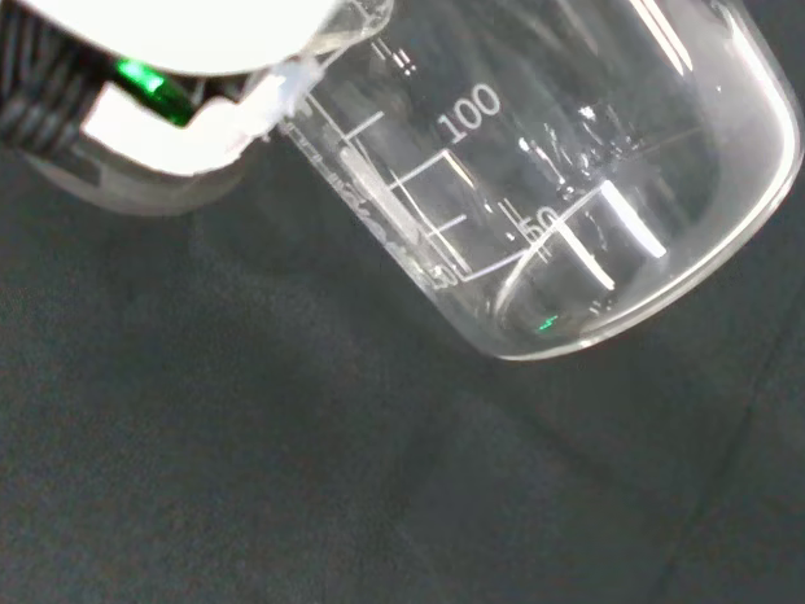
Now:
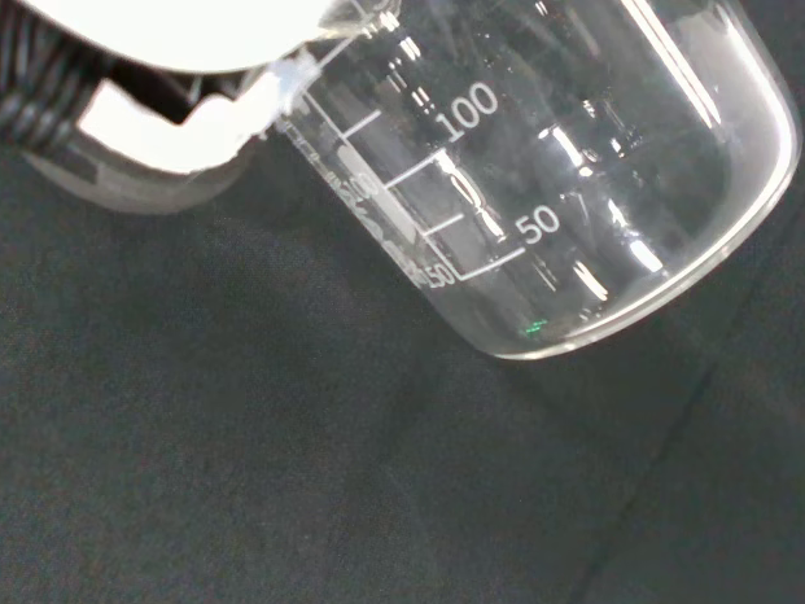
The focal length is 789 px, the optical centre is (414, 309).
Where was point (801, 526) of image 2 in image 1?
out of view
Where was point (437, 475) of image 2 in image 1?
[456, 534]
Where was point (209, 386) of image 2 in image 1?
[209, 440]
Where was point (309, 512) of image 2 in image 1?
[318, 576]
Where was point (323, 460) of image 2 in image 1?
[332, 519]
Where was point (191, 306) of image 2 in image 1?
[189, 355]
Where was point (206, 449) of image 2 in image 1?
[207, 507]
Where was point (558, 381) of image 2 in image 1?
[581, 430]
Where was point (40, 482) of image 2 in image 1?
[31, 545]
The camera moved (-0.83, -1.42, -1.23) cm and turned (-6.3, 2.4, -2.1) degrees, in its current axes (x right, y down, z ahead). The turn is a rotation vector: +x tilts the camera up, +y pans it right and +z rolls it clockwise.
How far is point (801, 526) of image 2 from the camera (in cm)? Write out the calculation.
In image 1: out of view, so can't triangulate
Estimated depth ≈ 39.5 cm
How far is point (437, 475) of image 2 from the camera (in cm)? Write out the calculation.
In image 1: (456, 534)
Lens distortion: small
Without the rotation = (456, 534) rotated by (6.3, -2.4, 2.1) degrees = (416, 443)
Disparity in y = 443 - 475 = -32 px
Pixels from centre = 443 - 309 = 134 px
Depth = (focal length × move down - pixels from centre × move ahead) / disparity = (789 × (-1.42) - 134 × (-1.23)) / (-32) = (-1120.38 - (-164.82)) / (-32) = -955.56 / (-32) = 29.9 cm
